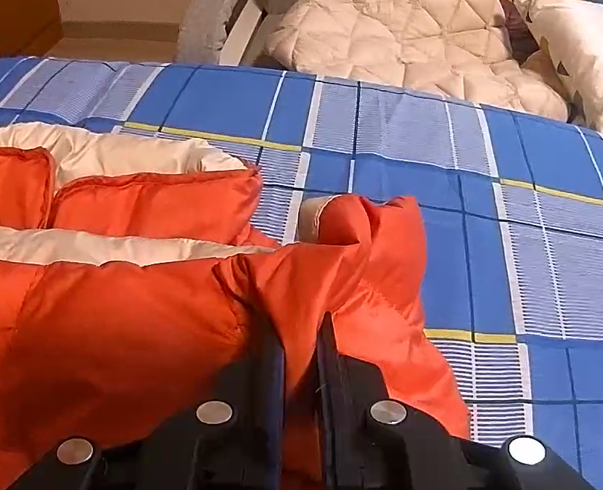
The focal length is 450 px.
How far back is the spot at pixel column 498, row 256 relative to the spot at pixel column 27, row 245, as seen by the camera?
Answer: 13.1 centimetres.
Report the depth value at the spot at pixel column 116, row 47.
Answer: 140.9 centimetres.
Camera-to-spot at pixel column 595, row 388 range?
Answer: 26.4 centimetres.
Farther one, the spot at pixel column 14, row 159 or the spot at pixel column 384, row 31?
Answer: The spot at pixel column 384, row 31.
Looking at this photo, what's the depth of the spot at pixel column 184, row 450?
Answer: 6.6 centimetres.
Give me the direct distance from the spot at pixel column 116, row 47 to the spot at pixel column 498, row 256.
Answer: 153.4 centimetres.
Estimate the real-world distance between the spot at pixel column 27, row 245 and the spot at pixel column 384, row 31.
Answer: 70.5 centimetres.
